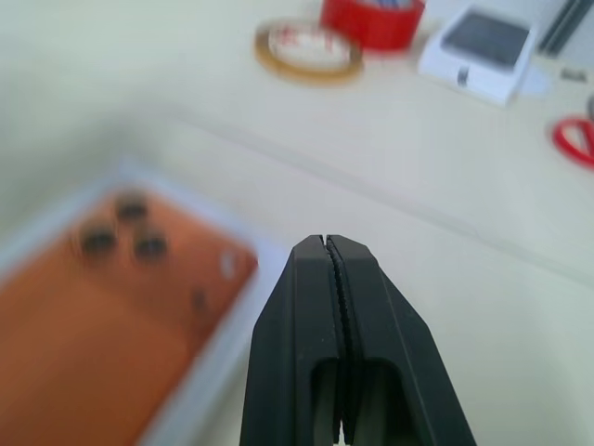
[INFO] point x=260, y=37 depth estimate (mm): 374
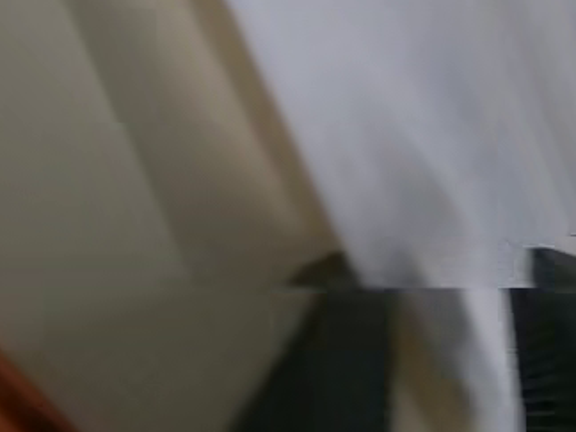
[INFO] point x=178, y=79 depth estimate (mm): 95
